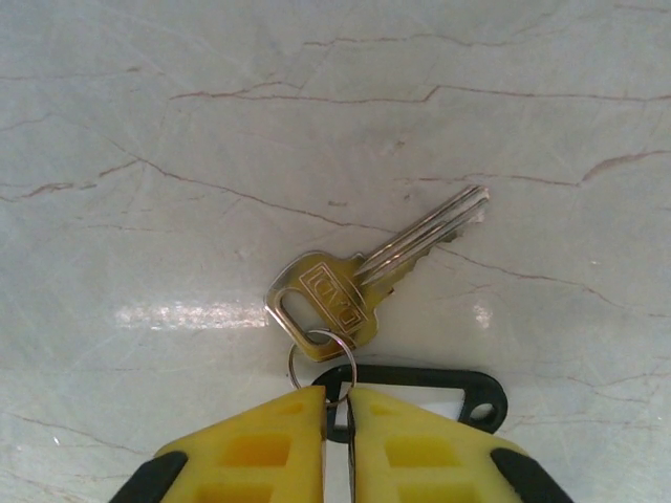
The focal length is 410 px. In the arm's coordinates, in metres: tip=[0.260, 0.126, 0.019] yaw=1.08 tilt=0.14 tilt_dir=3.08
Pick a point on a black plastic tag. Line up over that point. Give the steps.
Black plastic tag: pixel (419, 393)
Going straight down, the gripper lands at: (338, 387)
Offset right in the picture ≈ 0.021 m
Offset up in the picture ≈ -0.003 m
Picture right, in the arm's axes = (cos(yaw), sin(yaw)) = (cos(1.08), sin(1.08)) = (0.471, 0.882)
Picture up, in the arm's axes = (-sin(yaw), cos(yaw)) = (-0.882, 0.471)
Move = offset right × picture right + offset up × picture up = 0.021 × (0.471, 0.882) + (-0.003) × (-0.882, 0.471) = (0.013, 0.017) m
Target = tip + move = (0.260, 0.126) + (0.013, 0.017) = (0.273, 0.143) m
Length of the move = √(0.013² + 0.017²) = 0.021 m
Lined up already (within 0.02 m)? 0.021 ≥ 0.02, so no
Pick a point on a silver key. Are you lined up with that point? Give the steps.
Silver key: pixel (367, 277)
Going straight down, the gripper lands at: (338, 387)
Offset right in the picture ≈ 0.007 m
Offset up in the picture ≈ 0.029 m
Picture right, in the arm's axes = (cos(yaw), sin(yaw)) = (cos(1.08), sin(1.08)) = (0.471, 0.882)
Picture up, in the arm's axes = (-sin(yaw), cos(yaw)) = (-0.882, 0.471)
Move = offset right × picture right + offset up × picture up = 0.007 × (0.471, 0.882) + 0.029 × (-0.882, 0.471) = (-0.022, 0.020) m
Target = tip + move = (0.260, 0.126) + (-0.022, 0.020) = (0.238, 0.146) m
Length of the move = √((-0.022)² + 0.020²) = 0.030 m
Lined up (within 0.02 m)? 0.030 ≥ 0.02, so no
